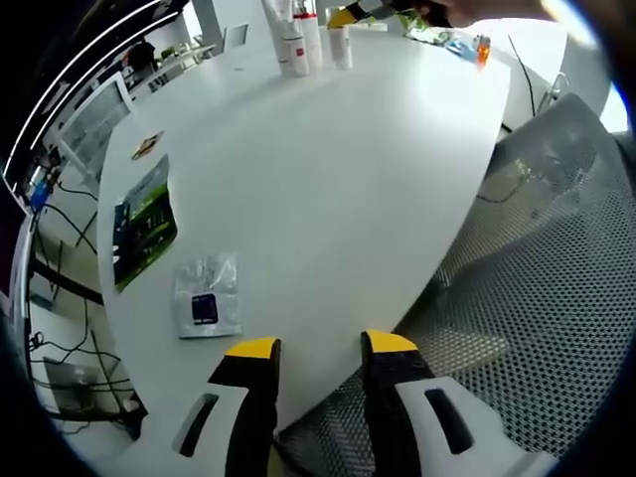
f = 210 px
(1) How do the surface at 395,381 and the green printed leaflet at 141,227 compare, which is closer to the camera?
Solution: the surface at 395,381
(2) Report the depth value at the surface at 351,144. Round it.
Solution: 20 cm
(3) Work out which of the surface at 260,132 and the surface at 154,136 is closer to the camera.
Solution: the surface at 260,132
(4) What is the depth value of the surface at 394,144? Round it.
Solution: 19 cm
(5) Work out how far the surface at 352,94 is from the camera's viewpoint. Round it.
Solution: 25 cm
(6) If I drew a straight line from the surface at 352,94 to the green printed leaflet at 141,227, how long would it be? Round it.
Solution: 32 cm
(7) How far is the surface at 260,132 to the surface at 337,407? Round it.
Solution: 27 cm
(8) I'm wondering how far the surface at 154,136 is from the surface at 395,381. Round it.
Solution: 48 cm
